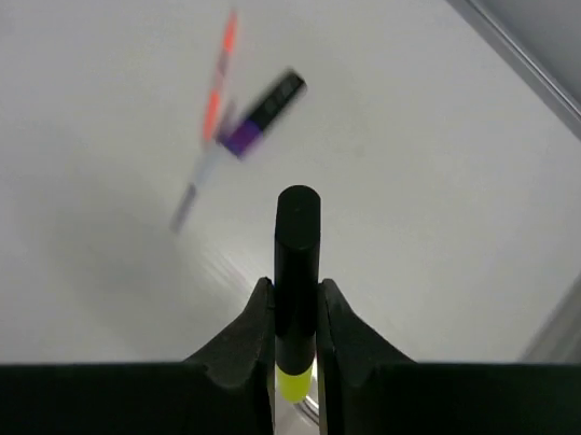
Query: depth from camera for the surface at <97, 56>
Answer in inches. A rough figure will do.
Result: Estimated at 16 inches.
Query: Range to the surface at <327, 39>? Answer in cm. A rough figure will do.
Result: Close to 46 centimetres.
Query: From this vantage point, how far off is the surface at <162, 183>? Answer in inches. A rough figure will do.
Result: Around 16 inches.
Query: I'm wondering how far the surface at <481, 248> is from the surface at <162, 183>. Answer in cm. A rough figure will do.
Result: Estimated: 33 centimetres.
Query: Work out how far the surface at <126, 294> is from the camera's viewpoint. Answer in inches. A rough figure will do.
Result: Maybe 15 inches.
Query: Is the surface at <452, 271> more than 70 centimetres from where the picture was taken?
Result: No.
